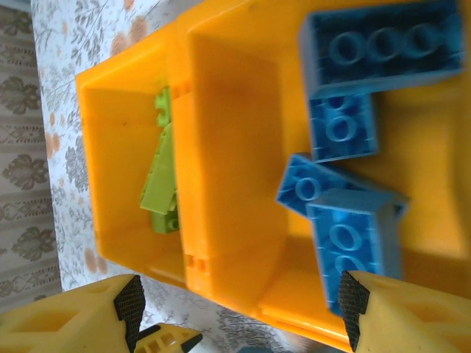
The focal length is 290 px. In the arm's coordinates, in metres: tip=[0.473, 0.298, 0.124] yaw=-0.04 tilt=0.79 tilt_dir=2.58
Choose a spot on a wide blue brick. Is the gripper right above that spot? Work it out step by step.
Wide blue brick: pixel (342, 126)
Going straight down, the gripper lands at: (318, 243)
Gap right in the picture ≈ 0.003 m
Gap up in the picture ≈ 0.056 m
Picture right, in the arm's axes = (cos(yaw), sin(yaw)) = (cos(-0.04), sin(-0.04)) = (0.999, -0.040)
Picture up, in the arm's axes = (-sin(yaw), cos(yaw)) = (0.040, 0.999)
Move = gap right × picture right + gap up × picture up = 0.003 × (0.999, -0.040) + 0.056 × (0.040, 0.999) = (0.005, 0.056) m
New position = tip + move = (0.473, 0.298) + (0.005, 0.056) = (0.478, 0.354) m
Length of the move = √(0.005² + 0.056²) = 0.056 m
Lined up (within 0.02 m)? 0.056 ≥ 0.02, so no
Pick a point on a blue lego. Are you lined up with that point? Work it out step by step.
Blue lego: pixel (355, 223)
Going straight down, the gripper lands at: (318, 243)
Gap right in the picture ≈ 0.019 m
Gap up in the picture ≈ 0.013 m
Picture right, in the arm's axes = (cos(yaw), sin(yaw)) = (cos(-0.04), sin(-0.04)) = (0.999, -0.040)
Picture up, in the arm's axes = (-sin(yaw), cos(yaw)) = (0.040, 0.999)
Move = gap right × picture right + gap up × picture up = 0.019 × (0.999, -0.040) + 0.013 × (0.040, 0.999) = (0.020, 0.012) m
New position = tip + move = (0.473, 0.298) + (0.020, 0.012) = (0.493, 0.310) m
Length of the move = √(0.020² + 0.012²) = 0.023 m
Lined up (within 0.02 m)? 0.023 ≥ 0.02, so no
